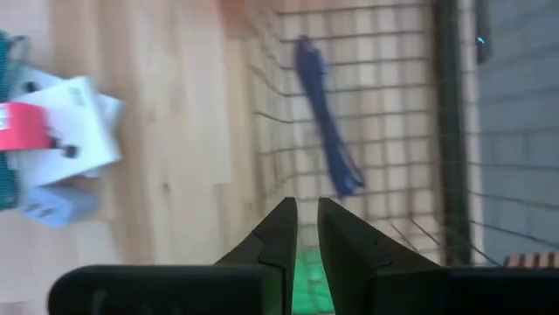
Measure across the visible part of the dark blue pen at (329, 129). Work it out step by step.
Actual size ≈ 17.8 cm
Endpoints: (299, 38), (352, 195)
Size in pixels = √((352 − 299)² + (195 − 38)²) = 166 px
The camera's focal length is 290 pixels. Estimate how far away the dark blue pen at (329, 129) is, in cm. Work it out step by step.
Distance = focal length × actual size ÷ size in pixels = 290 × 17.8 ÷ 166 = 31.1 cm
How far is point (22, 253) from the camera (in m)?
0.299
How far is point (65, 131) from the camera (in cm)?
26.2
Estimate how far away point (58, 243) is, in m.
0.300
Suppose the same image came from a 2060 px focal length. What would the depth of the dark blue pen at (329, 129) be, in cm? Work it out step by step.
Distance = focal length × actual size ÷ size in pixels = 2060 × 17.8 ÷ 166 = 220.9 cm
